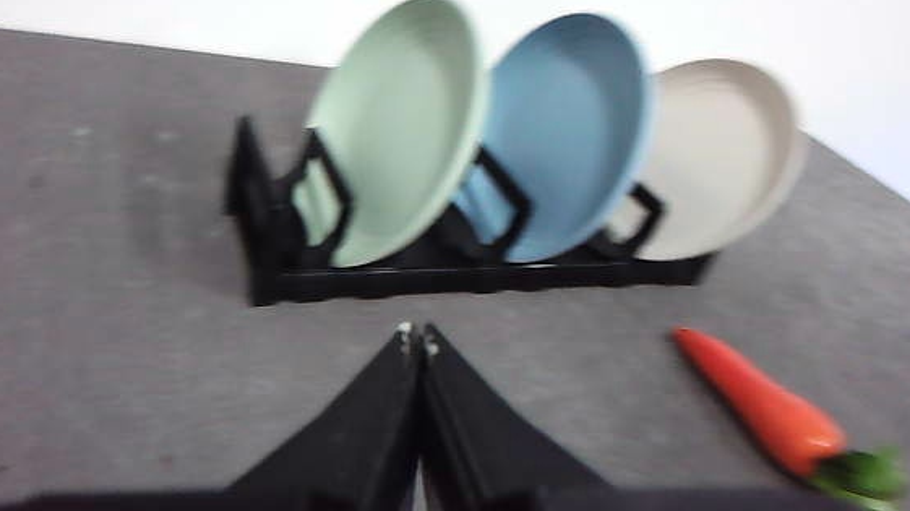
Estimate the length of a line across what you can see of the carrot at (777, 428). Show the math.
Real size ~ 4.4 cm
Edge pixels: (765, 449), (799, 396)
Apparent size = sqrt((799 - 765)**2 + (449 - 396)**2) = 63 px
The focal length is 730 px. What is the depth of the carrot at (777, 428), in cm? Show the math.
Depth = focal length * real size / apparent size = 730 * 4.4 / 63 = 51.0 cm
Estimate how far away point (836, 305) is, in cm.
70.1
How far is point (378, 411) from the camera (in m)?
0.097
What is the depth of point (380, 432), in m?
0.091
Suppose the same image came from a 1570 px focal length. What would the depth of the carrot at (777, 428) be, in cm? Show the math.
Depth = focal length * real size / apparent size = 1570 * 4.4 / 63 = 109.7 cm
